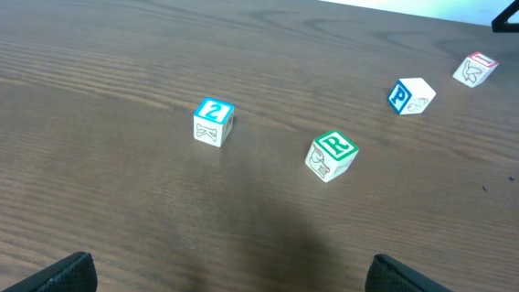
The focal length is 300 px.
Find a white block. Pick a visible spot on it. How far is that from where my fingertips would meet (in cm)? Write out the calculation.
Where the fingertips would meet: pixel (226, 270), depth ≈ 9.5 cm
White block: pixel (479, 65), depth ≈ 37.0 cm
Forward = object depth - fingertip depth = 37.0 - 9.5 = 27.5 cm
Right of the fingertips ≈ 31.6 cm
Down from the fingertips ≈ -15.9 cm
Total distance = √(forward² + right² + down²) = √(27.5² + 31.6² + (-15.9)²) = 44.8 cm
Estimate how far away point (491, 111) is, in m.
0.356
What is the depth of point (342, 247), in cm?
22.9
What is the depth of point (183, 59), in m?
0.372
